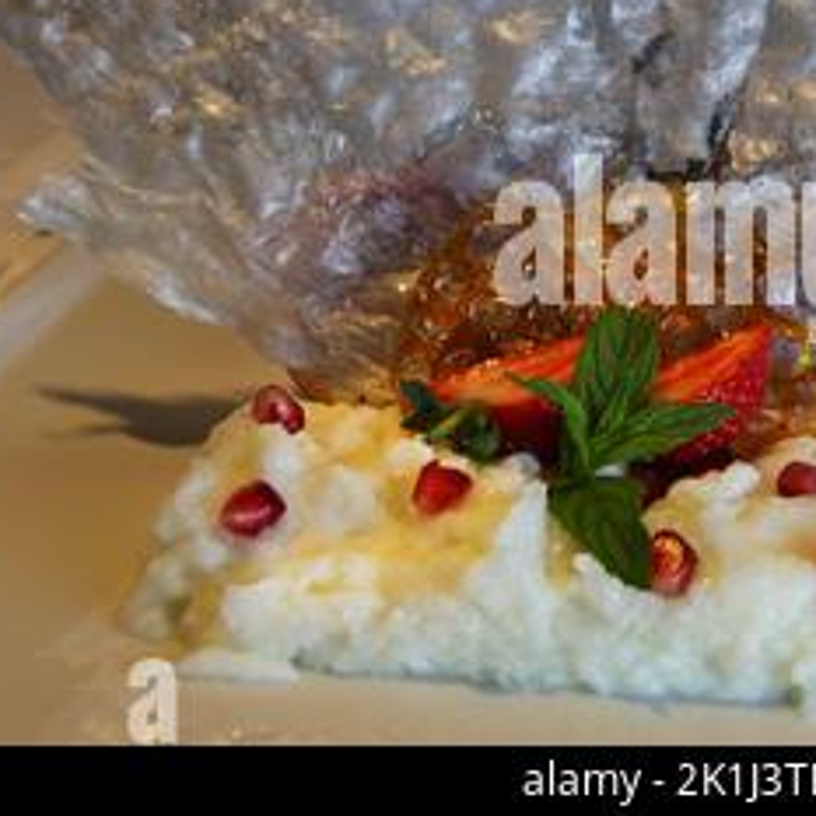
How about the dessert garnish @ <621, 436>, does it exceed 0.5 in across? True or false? true
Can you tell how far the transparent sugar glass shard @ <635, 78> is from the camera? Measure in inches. 16.7 in.
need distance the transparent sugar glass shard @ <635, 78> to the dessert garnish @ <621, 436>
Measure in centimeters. Around 8.3 cm, point to point.
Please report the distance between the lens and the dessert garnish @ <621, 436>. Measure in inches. 14.1 in.
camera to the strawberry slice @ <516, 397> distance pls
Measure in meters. 0.367 m, roughly.
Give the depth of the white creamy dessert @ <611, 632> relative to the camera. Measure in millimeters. Its depth is about 338 mm.
